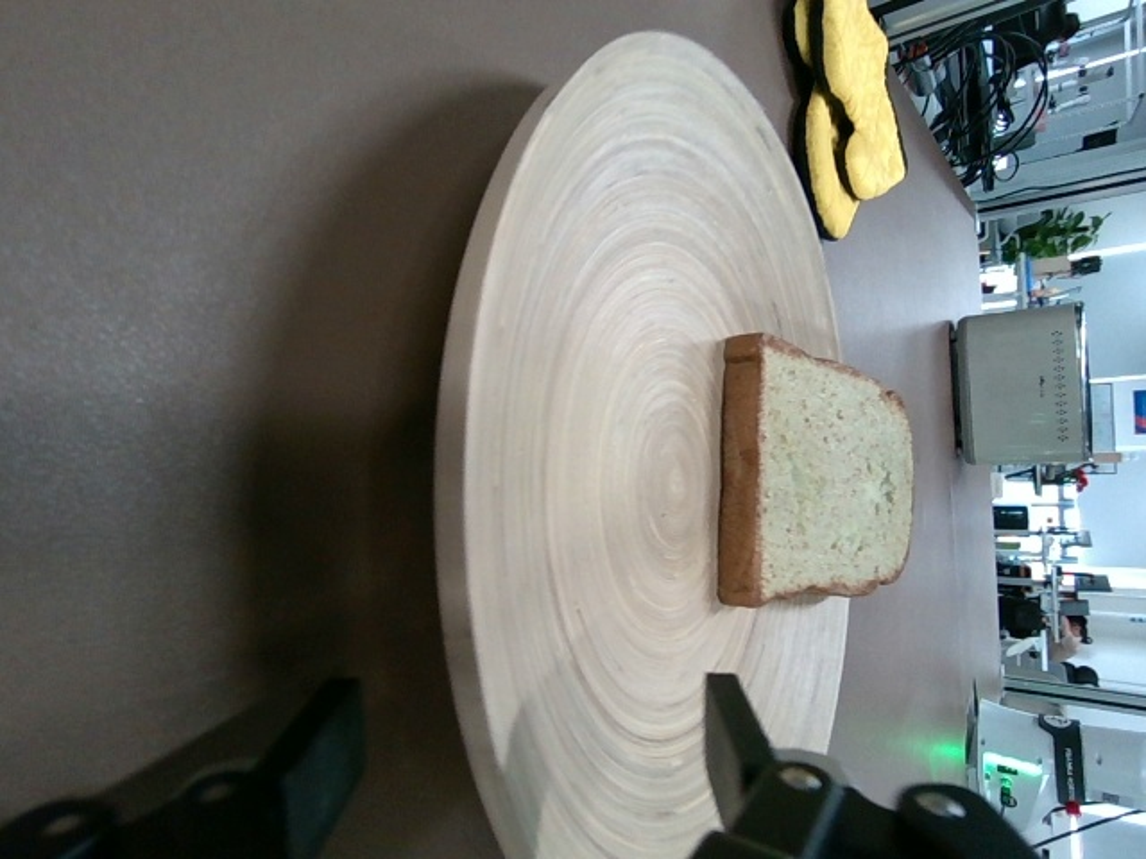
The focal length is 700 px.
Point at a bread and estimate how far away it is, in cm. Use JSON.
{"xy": [813, 437], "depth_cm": 31.9}
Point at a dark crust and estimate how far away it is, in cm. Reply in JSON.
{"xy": [738, 555], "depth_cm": 29.1}
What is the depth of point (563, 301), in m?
0.19
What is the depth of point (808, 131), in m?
0.45
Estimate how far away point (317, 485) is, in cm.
15.2
